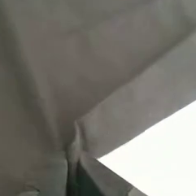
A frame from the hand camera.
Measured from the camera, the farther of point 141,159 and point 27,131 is point 141,159.
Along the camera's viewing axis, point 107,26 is 0.159 m out.
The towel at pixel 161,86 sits 0.158 m from the camera.
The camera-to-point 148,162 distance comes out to 0.164 m.
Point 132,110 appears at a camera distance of 0.152 m.
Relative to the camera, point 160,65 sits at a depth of 0.159 m.
